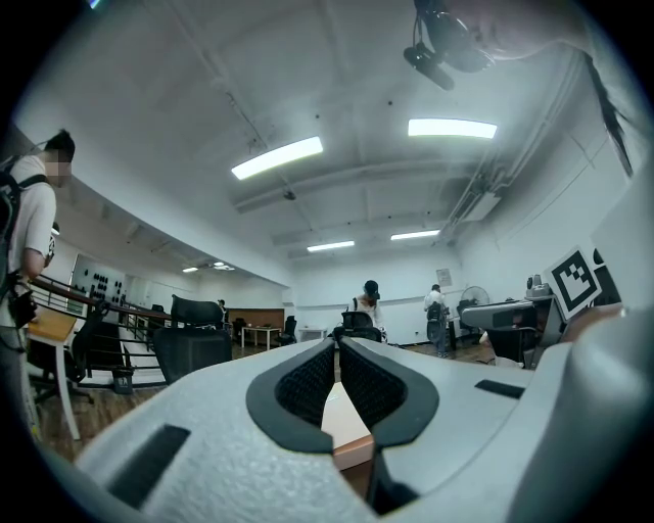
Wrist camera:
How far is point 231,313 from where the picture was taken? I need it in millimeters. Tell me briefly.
From the lens, point 231,313 is about 5247 millimeters away.

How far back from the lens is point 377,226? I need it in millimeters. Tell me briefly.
The range from the camera to point 377,226 is 3848 millimeters.

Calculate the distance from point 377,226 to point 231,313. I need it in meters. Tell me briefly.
The segment joining point 377,226 and point 231,313 has a length of 6.054 meters.

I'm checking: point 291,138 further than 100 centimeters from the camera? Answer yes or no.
yes

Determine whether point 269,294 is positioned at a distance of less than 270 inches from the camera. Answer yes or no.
yes

